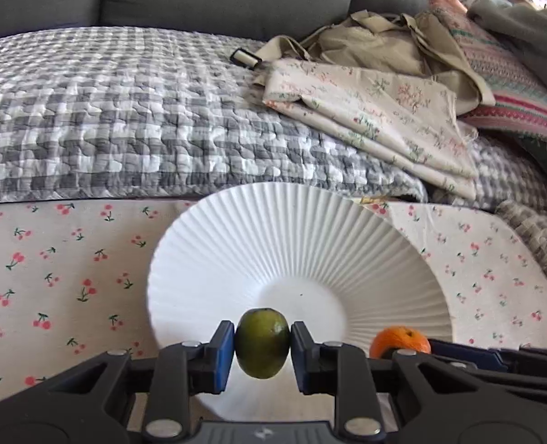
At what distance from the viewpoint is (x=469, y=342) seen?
25.8 centimetres

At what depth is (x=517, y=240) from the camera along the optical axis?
14.22 inches

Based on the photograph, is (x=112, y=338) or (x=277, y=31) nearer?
(x=112, y=338)

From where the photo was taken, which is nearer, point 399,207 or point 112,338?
point 112,338

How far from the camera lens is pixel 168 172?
0.976ft

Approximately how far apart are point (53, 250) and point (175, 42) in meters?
0.493

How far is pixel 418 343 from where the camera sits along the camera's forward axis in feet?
0.525

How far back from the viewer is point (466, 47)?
1.737ft

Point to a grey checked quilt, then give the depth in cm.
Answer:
(109, 117), 29.0 cm

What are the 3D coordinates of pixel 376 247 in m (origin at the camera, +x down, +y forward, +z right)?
(0.021, 0.276, 0.087)

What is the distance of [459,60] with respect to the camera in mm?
511

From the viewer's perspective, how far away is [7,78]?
307mm

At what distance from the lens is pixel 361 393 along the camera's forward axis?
0.071m

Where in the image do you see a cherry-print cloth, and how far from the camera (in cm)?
(18, 262), 21.5 cm

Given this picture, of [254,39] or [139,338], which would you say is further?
[254,39]

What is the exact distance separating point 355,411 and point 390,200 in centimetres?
31.8

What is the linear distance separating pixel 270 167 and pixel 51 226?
21.3 centimetres

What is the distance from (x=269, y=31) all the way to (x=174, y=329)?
2.257 feet

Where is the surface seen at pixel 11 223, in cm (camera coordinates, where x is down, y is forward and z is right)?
(-0.4, 23.7, -23.5)

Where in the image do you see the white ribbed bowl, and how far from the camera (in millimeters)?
[299, 235], 278 millimeters
